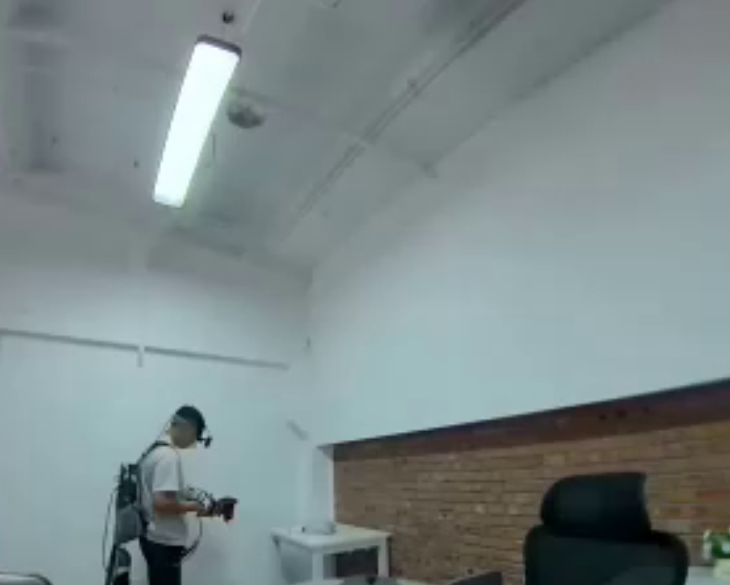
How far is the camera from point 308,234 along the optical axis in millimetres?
3297

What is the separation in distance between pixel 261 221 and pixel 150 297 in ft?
3.54

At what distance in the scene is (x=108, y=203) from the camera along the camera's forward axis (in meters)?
2.95

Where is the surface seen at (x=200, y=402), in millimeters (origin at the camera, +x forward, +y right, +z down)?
(2824, -1266, 805)

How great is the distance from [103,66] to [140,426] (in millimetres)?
2338

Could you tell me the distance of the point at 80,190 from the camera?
2834 millimetres

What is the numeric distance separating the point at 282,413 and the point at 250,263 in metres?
1.35

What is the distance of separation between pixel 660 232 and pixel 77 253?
358.5cm

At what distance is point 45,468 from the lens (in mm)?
2050

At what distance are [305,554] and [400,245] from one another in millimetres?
2517

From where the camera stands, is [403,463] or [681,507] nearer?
[681,507]

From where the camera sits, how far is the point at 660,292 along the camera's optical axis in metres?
1.29

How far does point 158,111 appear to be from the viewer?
236.2 cm

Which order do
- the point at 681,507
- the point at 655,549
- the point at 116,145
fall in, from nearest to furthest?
the point at 655,549
the point at 681,507
the point at 116,145

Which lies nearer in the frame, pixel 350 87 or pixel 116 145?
pixel 350 87

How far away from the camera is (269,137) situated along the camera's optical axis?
2541 millimetres

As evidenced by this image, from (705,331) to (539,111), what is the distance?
1.36 m

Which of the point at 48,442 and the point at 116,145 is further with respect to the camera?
the point at 116,145

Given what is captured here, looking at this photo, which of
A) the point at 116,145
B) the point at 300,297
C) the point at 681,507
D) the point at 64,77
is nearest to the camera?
the point at 681,507

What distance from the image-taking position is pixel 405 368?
2358 millimetres

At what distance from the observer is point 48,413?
2.21 m

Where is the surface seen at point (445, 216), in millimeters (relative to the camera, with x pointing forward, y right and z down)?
(2392, 472, -461)

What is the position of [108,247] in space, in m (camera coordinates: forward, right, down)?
(2.887, -2.001, -0.427)
